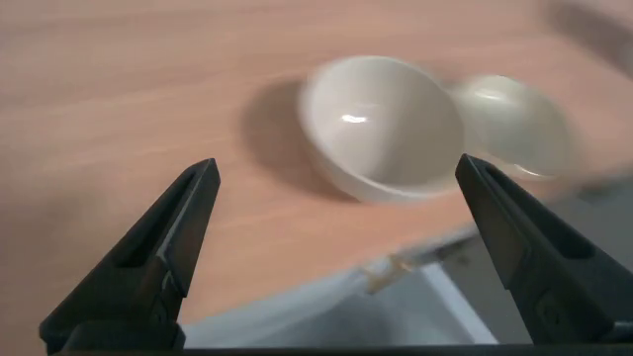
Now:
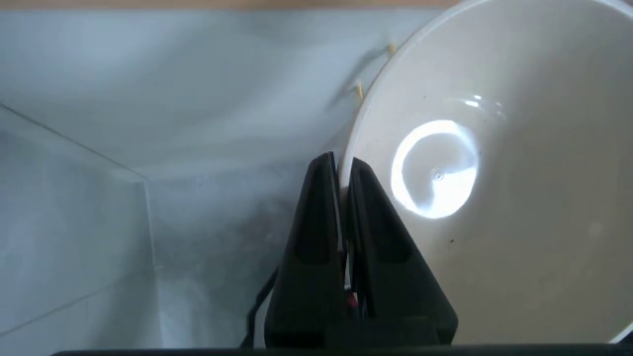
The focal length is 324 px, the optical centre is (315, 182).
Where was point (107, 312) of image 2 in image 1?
out of view
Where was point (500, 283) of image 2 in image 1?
out of view
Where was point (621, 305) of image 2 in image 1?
out of view
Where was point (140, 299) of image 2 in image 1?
out of view
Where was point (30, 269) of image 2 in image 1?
out of view
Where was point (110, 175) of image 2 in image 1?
out of view
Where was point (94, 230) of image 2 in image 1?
out of view
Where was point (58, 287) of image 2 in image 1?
out of view
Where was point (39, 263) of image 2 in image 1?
out of view
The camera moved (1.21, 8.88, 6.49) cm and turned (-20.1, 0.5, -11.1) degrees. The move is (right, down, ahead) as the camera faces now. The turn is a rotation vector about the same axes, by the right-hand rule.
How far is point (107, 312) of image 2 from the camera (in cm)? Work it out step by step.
In image 1: out of view, so can't triangulate
Depth: about 54.2 cm
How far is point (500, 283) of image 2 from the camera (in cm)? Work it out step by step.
In image 1: out of view, so can't triangulate
Depth: about 16.6 cm
